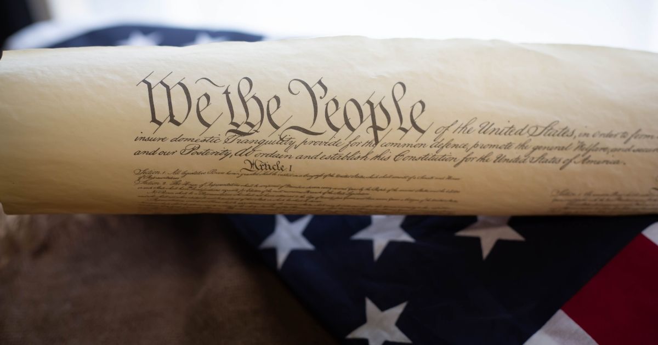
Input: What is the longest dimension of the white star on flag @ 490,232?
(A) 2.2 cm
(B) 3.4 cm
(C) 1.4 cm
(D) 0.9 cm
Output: (B)
